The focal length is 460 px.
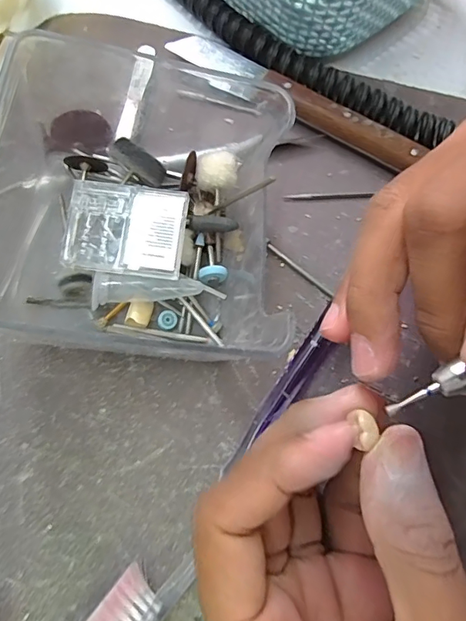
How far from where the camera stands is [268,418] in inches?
7.02

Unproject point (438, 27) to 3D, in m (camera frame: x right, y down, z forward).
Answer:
(0.112, -0.157, 0.245)

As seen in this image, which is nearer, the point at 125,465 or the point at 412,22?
the point at 125,465

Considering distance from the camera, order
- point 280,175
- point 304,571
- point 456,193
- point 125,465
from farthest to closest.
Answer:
point 280,175 → point 125,465 → point 304,571 → point 456,193

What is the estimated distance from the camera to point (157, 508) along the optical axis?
0.582ft

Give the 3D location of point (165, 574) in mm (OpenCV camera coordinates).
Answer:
(-25, 89, 173)

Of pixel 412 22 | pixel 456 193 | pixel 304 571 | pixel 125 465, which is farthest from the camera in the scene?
pixel 412 22

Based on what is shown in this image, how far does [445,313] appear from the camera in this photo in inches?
4.84

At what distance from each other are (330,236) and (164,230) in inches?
3.05

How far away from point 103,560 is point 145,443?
4.0cm

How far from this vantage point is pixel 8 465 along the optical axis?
17.7cm

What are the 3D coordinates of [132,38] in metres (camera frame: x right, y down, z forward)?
(-0.054, -0.145, 0.225)

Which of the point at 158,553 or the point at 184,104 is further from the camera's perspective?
the point at 184,104

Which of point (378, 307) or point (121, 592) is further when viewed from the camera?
point (121, 592)

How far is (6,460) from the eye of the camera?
17.7 centimetres

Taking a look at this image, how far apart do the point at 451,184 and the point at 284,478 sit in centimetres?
8.6

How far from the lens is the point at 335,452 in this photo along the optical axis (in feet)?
0.429

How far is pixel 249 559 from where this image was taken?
0.425 ft

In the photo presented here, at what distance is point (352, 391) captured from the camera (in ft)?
0.458

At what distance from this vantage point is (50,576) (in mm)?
171

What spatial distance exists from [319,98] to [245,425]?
0.490 feet

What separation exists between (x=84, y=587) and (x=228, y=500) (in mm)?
77
